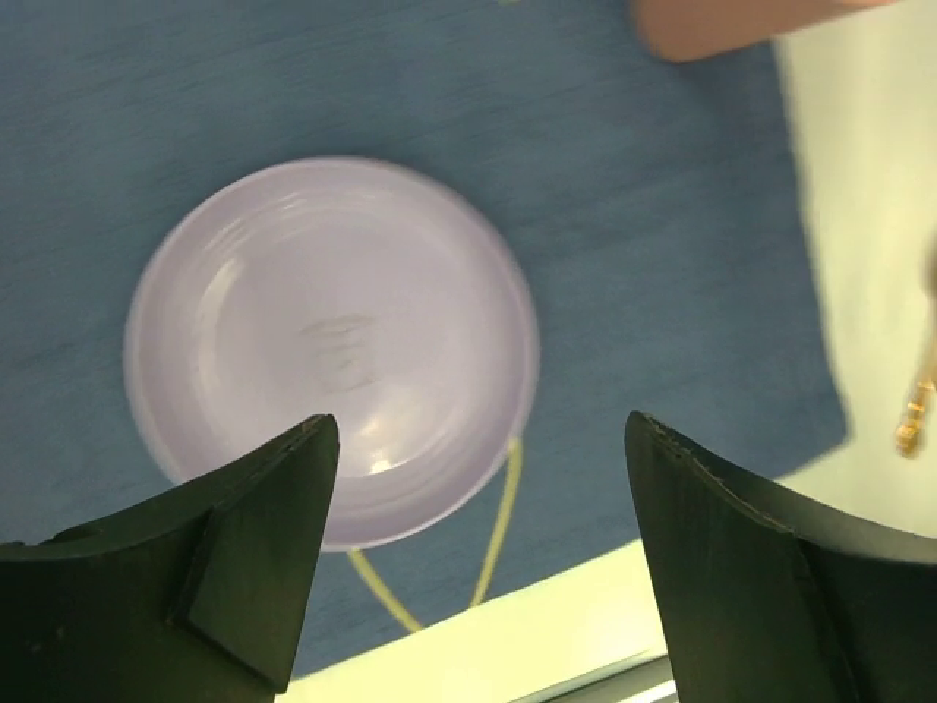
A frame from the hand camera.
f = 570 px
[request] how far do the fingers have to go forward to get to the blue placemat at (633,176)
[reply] 21.1 centimeters
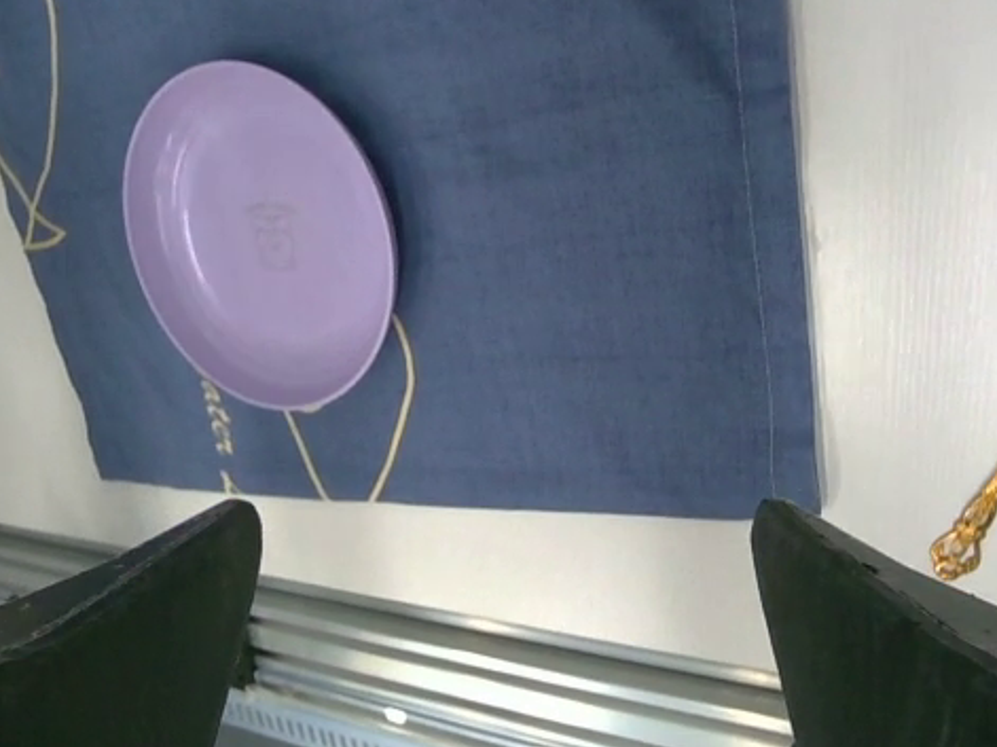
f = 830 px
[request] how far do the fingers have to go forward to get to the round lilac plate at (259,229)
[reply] 31.4 centimeters
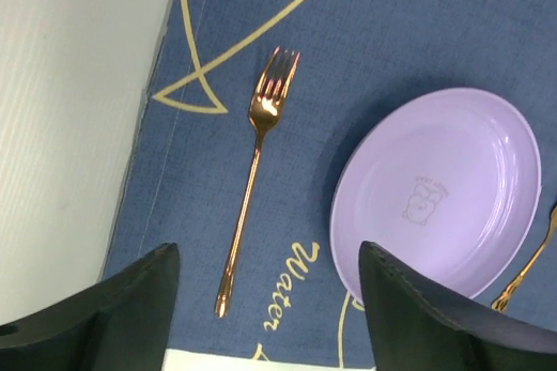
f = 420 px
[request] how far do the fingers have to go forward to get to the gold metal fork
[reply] 16.0 centimeters
